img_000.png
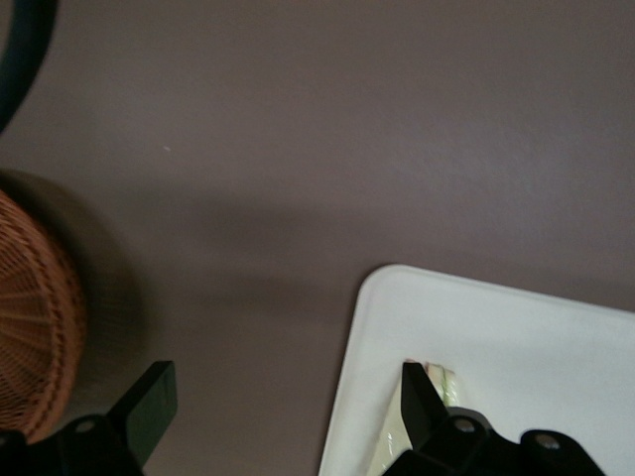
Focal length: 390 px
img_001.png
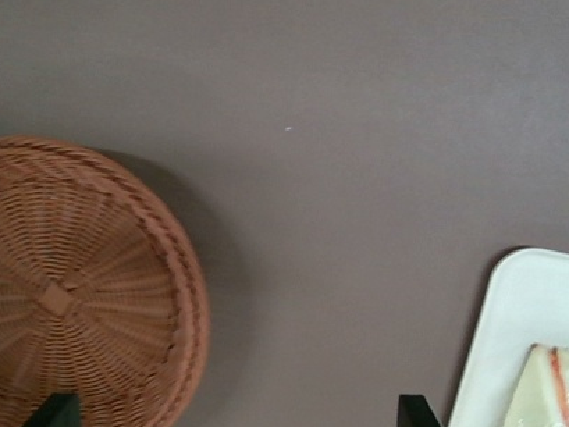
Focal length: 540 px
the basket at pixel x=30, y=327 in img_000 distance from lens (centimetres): 36.2
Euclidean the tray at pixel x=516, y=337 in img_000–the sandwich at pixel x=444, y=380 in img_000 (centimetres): 7.3
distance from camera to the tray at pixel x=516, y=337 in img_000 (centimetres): 33.5
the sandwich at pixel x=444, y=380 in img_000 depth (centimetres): 34.3
